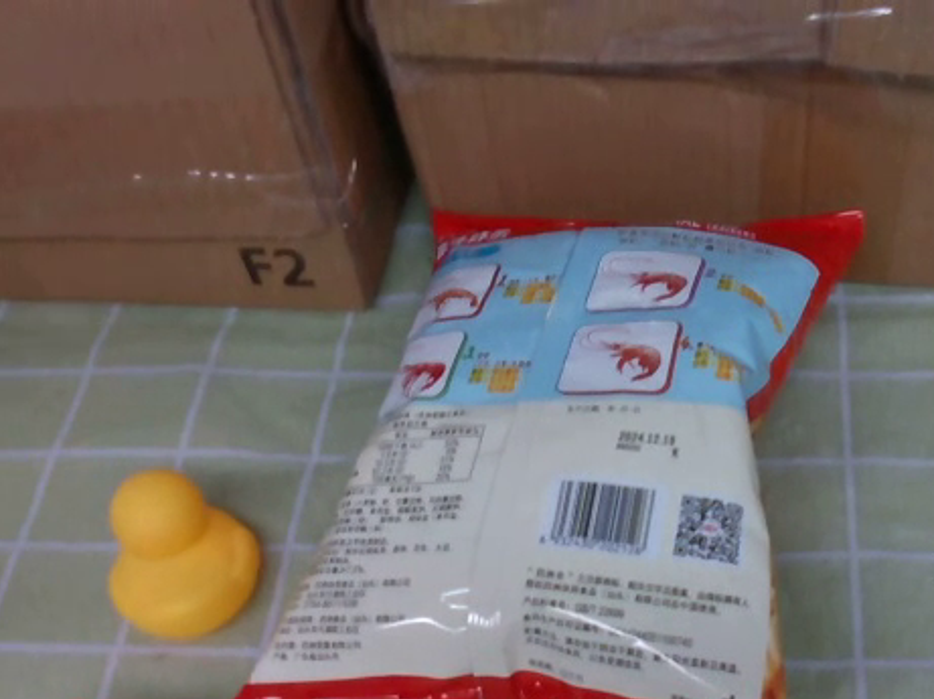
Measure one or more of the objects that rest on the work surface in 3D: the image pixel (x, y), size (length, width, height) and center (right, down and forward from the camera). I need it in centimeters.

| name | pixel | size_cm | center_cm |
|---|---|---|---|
| yellow rubber duck | [185, 568] | [4.1, 3.9, 4.1] | [-8.9, 7.1, 40.5] |

